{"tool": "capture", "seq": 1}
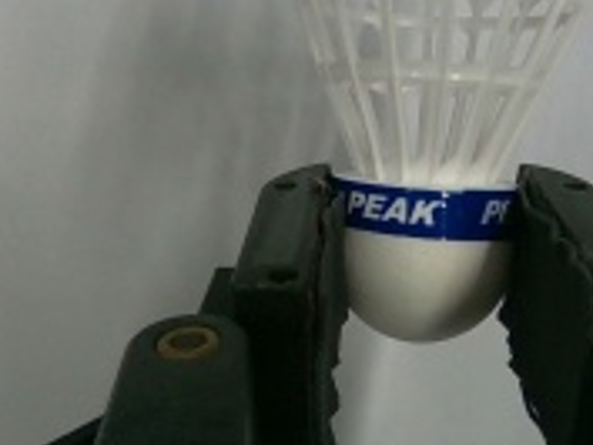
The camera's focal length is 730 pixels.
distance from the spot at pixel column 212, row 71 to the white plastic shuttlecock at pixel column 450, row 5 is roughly 9.0 cm
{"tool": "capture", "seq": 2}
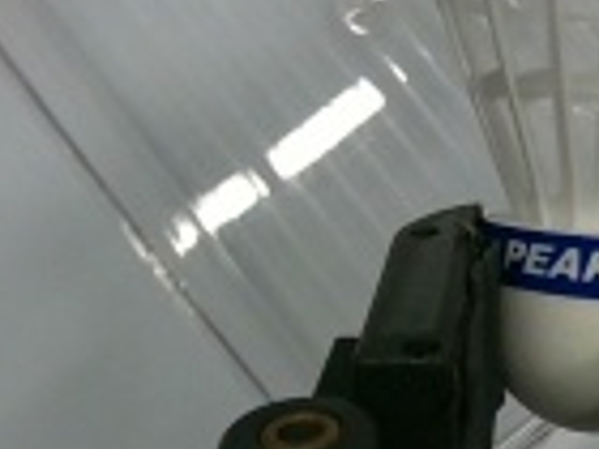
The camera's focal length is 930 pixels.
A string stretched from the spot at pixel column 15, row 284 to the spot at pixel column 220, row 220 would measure 5.9 cm.
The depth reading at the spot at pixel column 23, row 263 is 28.3 cm.
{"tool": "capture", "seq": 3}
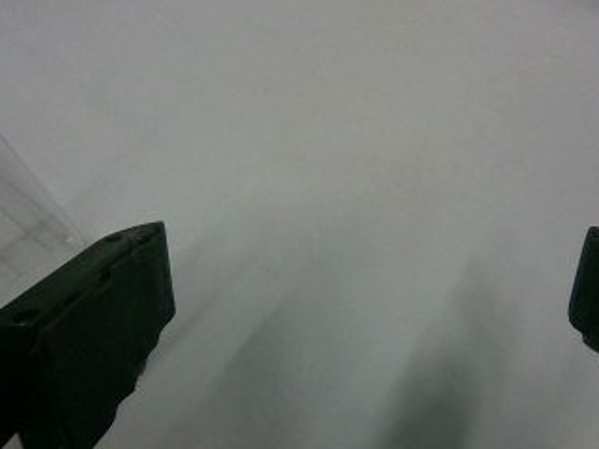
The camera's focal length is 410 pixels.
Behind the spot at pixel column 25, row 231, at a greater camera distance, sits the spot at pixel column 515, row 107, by 3.9 cm.
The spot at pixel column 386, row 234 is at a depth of 14.1 cm.
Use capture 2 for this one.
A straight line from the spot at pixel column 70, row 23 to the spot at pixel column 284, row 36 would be 6.3 cm long.
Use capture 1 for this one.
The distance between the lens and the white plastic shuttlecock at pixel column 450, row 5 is 8.0 cm.
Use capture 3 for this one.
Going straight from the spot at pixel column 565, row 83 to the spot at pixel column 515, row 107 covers 3.9 cm.
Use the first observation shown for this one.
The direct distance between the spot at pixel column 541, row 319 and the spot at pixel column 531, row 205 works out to 1.5 cm.
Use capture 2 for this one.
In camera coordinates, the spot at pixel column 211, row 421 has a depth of 26.3 cm.
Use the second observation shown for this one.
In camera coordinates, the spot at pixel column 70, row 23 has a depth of 29.5 cm.
